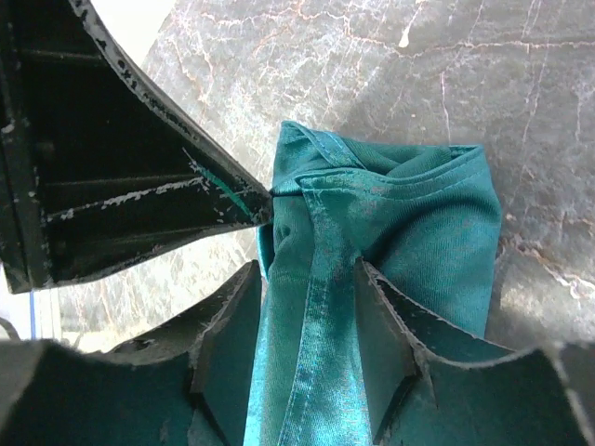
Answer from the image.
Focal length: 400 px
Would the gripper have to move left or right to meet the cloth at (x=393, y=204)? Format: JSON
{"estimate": "right"}
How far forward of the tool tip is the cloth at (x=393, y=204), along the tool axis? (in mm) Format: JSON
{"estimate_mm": 7}
